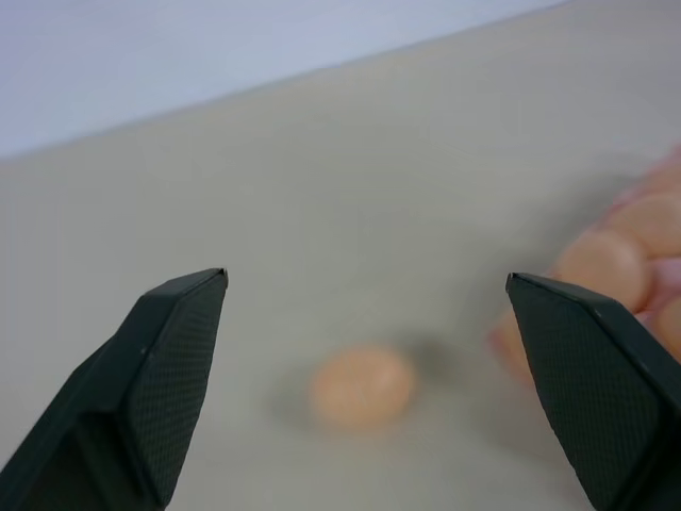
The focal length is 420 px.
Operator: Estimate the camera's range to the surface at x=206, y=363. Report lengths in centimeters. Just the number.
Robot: 8.9
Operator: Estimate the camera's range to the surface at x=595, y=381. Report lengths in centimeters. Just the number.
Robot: 7.0
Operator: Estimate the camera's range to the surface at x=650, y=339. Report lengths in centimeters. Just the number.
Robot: 6.7
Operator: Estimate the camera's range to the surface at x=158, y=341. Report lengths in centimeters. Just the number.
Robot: 6.5
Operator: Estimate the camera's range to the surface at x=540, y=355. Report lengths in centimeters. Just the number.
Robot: 8.8
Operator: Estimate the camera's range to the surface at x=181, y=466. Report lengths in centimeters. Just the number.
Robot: 7.5
